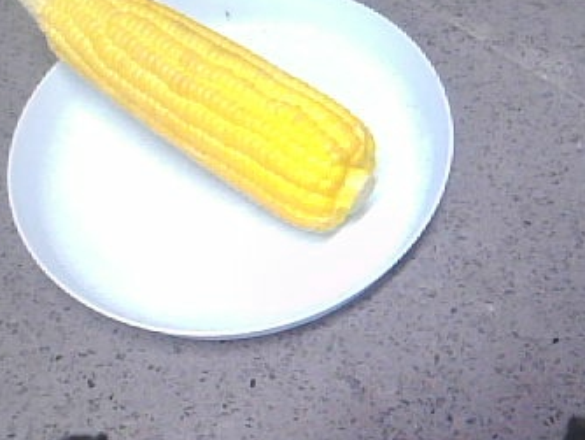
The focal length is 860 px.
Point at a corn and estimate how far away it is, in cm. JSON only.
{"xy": [253, 123], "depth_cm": 32.0}
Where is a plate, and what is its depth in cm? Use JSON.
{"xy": [128, 225], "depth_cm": 35.6}
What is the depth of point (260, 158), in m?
0.321
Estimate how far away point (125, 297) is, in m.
0.335
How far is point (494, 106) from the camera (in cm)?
38.0
